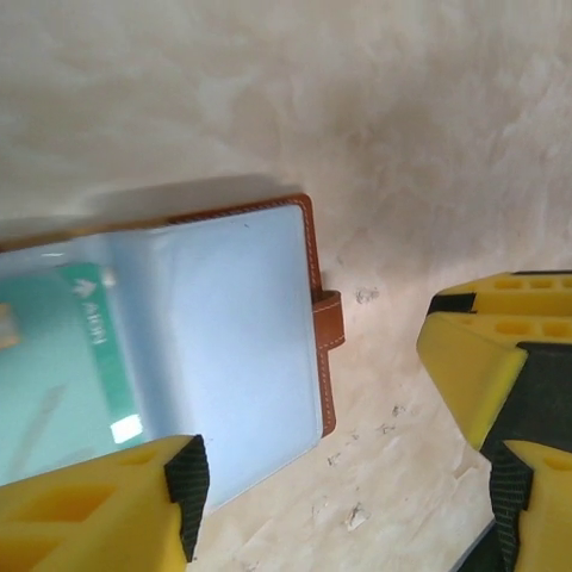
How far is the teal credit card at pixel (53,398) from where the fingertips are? 8 centimeters
